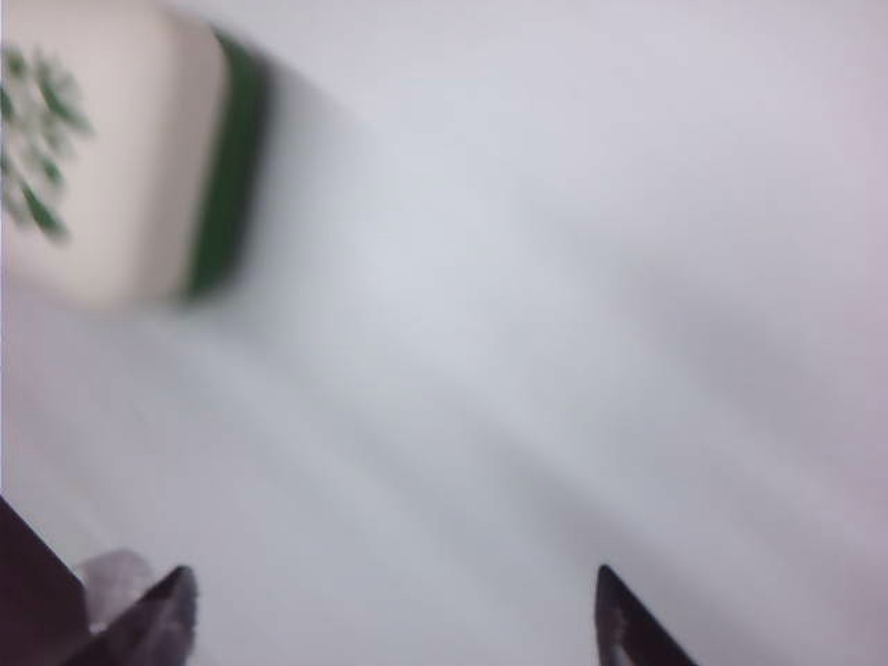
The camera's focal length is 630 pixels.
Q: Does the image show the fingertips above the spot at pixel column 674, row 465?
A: no
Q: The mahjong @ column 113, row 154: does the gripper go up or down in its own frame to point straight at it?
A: up
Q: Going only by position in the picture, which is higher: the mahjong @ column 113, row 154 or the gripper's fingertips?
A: the mahjong @ column 113, row 154
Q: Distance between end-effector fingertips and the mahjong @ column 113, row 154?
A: 6.2 inches
